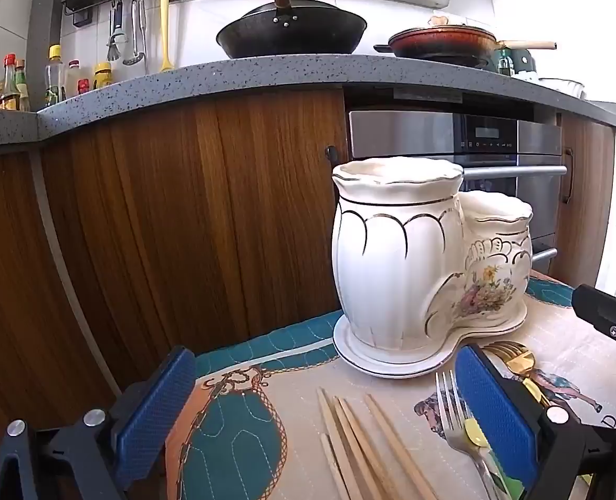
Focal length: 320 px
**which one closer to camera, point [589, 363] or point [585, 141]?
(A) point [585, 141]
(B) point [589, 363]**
B

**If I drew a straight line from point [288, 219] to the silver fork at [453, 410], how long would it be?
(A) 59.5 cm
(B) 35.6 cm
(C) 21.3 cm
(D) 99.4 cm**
B

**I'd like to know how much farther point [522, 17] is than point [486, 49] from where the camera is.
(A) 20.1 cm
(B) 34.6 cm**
A

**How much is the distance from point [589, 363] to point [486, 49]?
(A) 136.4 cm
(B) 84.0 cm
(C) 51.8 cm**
B

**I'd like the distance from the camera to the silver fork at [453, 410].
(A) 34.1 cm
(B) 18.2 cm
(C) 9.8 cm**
B

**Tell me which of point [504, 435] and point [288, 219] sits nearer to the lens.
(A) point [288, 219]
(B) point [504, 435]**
B

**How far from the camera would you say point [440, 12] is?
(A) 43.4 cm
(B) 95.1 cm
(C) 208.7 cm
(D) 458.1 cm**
B

